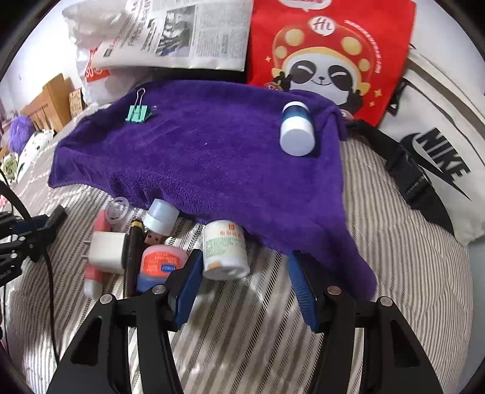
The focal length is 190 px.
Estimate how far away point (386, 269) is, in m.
0.126
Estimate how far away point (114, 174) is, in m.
0.125
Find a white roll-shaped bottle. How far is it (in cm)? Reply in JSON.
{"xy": [224, 249], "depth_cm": 10.4}
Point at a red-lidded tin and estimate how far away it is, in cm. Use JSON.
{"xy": [160, 263], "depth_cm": 10.5}
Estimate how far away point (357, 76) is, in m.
0.181
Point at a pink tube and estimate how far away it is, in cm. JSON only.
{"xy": [93, 272], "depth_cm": 9.8}
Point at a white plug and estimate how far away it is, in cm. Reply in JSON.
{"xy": [108, 251], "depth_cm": 9.9}
